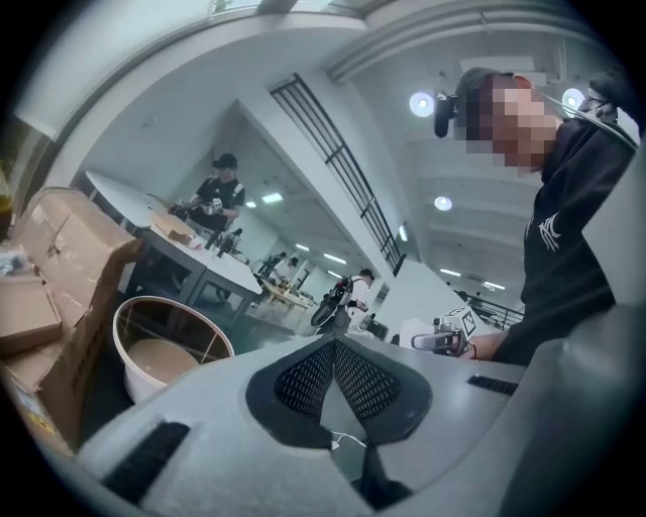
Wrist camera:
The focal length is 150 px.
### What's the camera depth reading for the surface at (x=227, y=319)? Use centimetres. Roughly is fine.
Approximately 97 centimetres.

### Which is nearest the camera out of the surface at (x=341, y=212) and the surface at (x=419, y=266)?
Looks like the surface at (x=341, y=212).

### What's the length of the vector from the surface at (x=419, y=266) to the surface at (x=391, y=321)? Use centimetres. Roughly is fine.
~227 centimetres

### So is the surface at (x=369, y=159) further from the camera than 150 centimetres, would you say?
yes

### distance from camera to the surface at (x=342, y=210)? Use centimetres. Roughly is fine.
Approximately 299 centimetres.

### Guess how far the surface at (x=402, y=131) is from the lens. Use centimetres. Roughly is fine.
Roughly 336 centimetres from the viewpoint.

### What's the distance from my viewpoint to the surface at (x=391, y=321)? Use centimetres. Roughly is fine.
The surface at (x=391, y=321) sits about 442 centimetres away.

